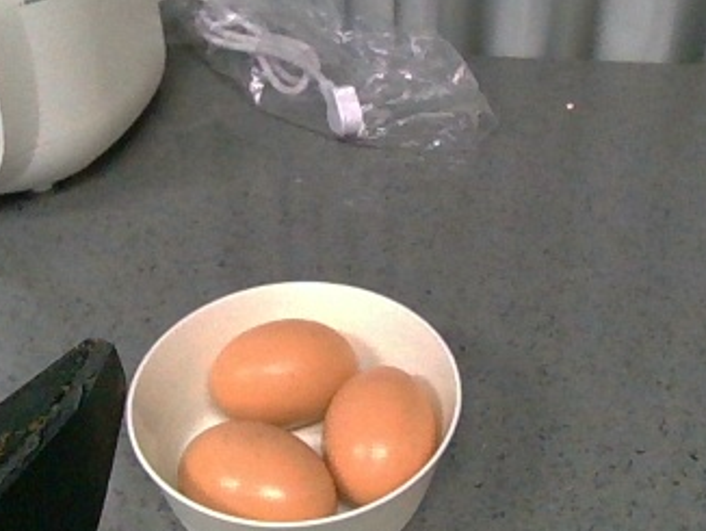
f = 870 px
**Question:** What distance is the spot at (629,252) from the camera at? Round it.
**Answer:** 0.47 meters

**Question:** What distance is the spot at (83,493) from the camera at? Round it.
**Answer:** 0.10 meters

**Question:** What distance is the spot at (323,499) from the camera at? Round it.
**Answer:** 0.30 meters

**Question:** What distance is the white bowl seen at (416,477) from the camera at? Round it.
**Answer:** 0.29 meters

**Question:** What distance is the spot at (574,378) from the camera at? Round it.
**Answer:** 0.39 meters

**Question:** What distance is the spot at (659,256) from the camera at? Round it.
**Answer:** 0.46 meters

